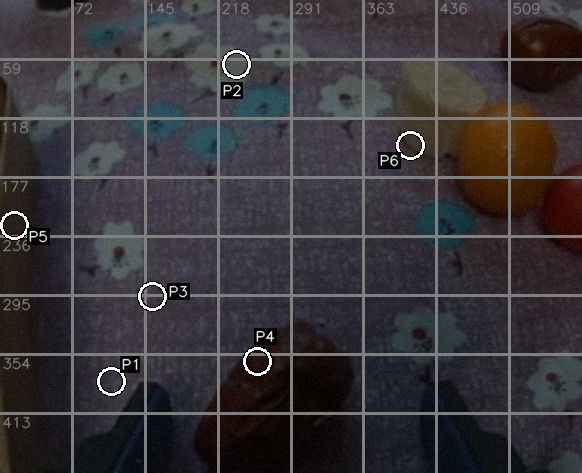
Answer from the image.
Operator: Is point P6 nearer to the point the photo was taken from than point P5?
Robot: no
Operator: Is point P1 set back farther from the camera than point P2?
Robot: no
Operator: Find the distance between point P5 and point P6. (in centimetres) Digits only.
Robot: 13.3
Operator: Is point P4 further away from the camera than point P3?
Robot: no
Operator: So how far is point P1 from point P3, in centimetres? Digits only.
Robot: 2.9
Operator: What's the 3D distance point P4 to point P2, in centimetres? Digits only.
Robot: 12.6
